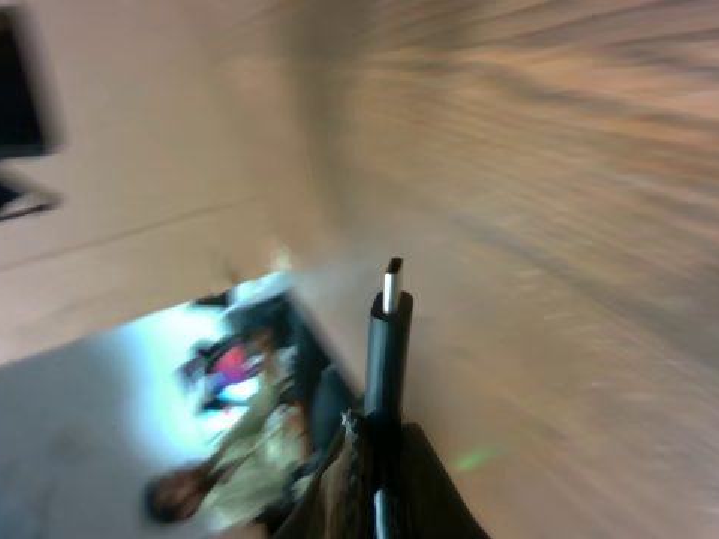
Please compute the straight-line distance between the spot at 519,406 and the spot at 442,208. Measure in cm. Approximately 10.5 centimeters.
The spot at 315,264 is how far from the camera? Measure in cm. Approximately 58.4 centimeters.
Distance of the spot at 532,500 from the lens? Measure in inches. Approximately 10.3 inches.
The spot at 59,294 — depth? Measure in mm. Approximately 806 millimeters.
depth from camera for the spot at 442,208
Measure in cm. Approximately 23.7 centimeters.
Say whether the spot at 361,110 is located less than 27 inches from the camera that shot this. Yes.
